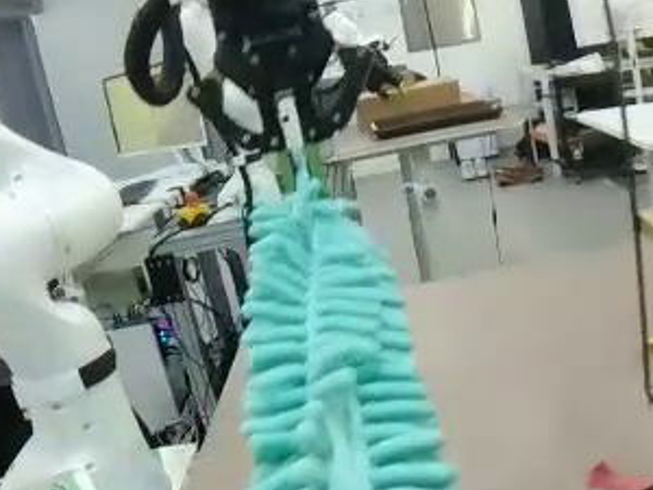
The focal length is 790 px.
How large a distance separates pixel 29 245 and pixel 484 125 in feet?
5.49

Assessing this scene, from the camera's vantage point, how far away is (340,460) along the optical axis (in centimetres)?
24.2

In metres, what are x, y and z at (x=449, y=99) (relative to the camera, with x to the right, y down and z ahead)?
(0.397, -0.476, 2.491)

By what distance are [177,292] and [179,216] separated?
23.4 cm

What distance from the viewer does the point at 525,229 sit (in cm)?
412.5

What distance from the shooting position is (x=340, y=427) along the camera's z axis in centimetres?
25.2

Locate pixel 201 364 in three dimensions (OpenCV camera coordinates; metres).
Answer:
(-0.393, 0.372, 2.405)

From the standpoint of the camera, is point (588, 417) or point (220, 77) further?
point (588, 417)

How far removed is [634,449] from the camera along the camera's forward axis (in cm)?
53.8

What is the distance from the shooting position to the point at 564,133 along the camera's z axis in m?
5.56

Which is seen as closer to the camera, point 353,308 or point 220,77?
point 353,308

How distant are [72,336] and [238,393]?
0.605ft

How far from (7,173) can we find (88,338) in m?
0.20

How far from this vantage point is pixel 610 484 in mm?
502

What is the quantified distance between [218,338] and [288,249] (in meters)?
2.17

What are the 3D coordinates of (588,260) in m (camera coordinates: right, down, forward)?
(0.330, 0.016, 0.946)

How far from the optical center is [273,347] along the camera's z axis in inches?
12.35

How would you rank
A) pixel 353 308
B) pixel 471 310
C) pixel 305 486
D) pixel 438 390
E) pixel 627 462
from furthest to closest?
pixel 471 310, pixel 438 390, pixel 627 462, pixel 353 308, pixel 305 486

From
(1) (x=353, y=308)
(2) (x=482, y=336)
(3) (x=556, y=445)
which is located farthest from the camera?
(2) (x=482, y=336)

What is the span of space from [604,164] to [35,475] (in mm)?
5240

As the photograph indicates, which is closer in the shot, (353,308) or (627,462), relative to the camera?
(353,308)

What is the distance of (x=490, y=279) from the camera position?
0.96m

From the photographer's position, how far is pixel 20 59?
5.66 m
